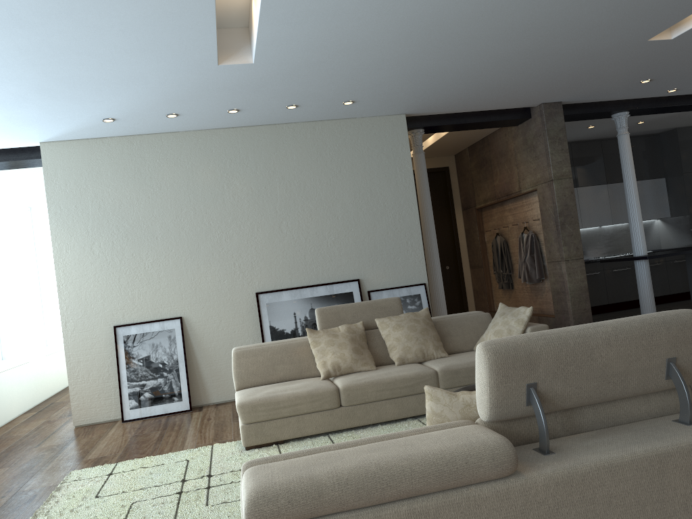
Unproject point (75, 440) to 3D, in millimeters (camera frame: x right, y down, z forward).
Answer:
(-2517, 1687, 5573)

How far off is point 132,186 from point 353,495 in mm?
5583

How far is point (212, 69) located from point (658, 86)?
5.57m

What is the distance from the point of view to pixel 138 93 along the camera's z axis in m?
5.20

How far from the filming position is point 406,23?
175 inches

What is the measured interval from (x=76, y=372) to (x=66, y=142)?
2415 mm

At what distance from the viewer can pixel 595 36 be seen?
17.3 ft

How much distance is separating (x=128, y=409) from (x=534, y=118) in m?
5.91

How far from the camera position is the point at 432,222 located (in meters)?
7.52

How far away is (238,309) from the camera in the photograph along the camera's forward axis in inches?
259

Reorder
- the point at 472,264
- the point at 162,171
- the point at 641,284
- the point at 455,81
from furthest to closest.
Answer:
1. the point at 472,264
2. the point at 641,284
3. the point at 162,171
4. the point at 455,81

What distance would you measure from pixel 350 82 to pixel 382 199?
1673mm

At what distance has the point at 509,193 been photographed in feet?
28.0

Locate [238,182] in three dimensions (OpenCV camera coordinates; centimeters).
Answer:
(-120, -86, 666)

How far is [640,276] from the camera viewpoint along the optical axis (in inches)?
318

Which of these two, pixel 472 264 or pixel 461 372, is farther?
pixel 472 264

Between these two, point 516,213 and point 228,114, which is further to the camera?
point 516,213

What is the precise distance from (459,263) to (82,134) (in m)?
6.31

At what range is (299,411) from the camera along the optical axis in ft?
14.6

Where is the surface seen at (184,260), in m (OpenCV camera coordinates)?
(-1.75, 0.01, 6.50)

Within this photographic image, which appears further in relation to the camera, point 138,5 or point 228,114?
point 228,114

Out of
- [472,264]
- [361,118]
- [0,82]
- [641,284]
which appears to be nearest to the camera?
[0,82]

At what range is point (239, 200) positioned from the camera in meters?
6.65
